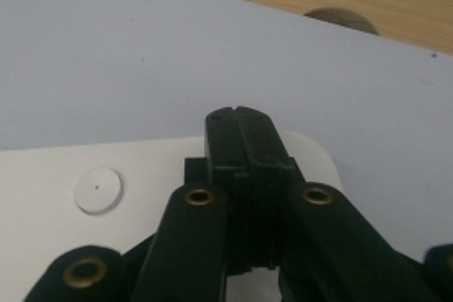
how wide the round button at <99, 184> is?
1.5 cm.
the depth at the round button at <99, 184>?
10.9 cm.
